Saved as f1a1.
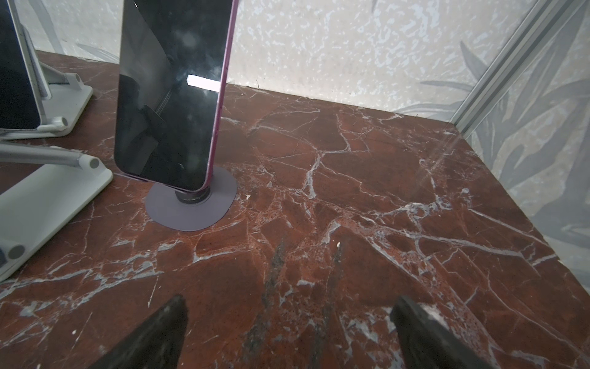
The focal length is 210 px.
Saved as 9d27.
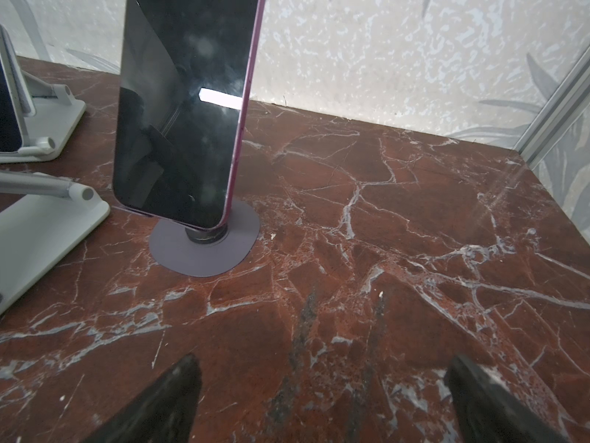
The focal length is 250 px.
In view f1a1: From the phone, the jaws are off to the right as seen in the photo.
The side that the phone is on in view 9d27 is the left.
